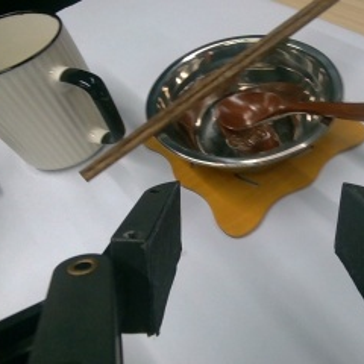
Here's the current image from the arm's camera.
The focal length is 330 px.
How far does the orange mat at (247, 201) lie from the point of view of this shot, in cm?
23 cm
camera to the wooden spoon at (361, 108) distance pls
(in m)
0.17 m
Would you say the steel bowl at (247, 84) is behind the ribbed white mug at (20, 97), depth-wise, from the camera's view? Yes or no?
yes
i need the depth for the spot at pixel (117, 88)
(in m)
0.35 m
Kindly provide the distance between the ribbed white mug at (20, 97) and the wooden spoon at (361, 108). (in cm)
21 cm
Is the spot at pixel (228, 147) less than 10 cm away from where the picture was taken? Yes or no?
no
